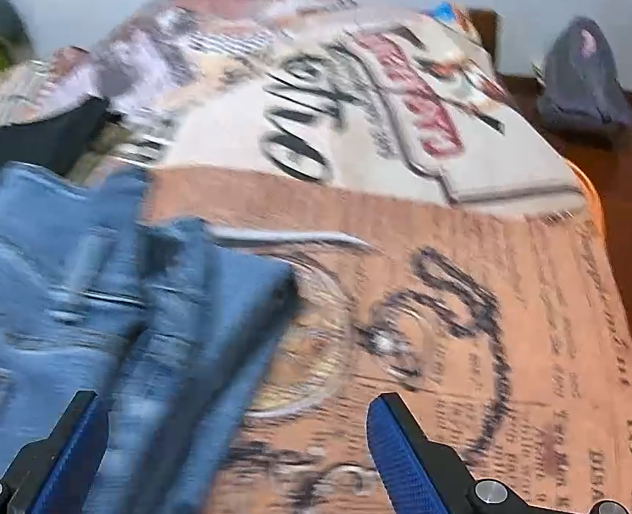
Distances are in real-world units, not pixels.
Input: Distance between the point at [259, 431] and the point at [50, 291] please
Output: That's roughly 115 millimeters.
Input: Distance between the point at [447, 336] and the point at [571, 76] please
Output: That's roughly 1412 millimeters.
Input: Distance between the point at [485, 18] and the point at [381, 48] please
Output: That's roughly 525 millimeters.
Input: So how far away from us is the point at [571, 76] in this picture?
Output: 1244 millimeters, roughly.
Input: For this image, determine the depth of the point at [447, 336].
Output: I'd say 262 millimeters.
